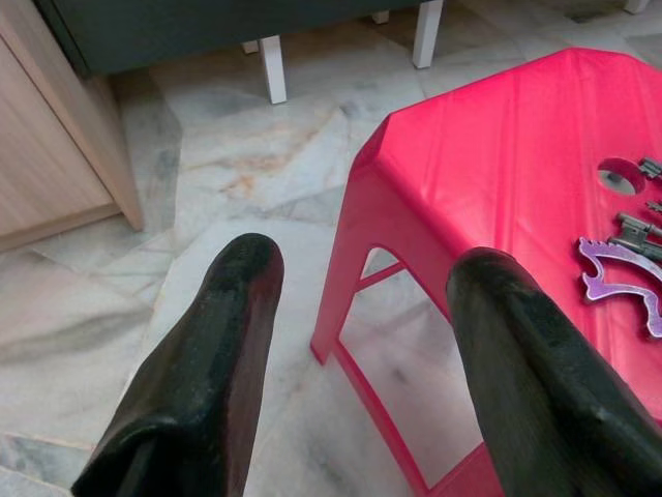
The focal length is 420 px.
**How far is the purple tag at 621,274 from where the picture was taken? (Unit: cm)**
22.4 cm

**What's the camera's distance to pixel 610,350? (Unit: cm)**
20.2 cm

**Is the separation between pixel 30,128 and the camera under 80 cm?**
yes

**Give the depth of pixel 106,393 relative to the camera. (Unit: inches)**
25.1 in

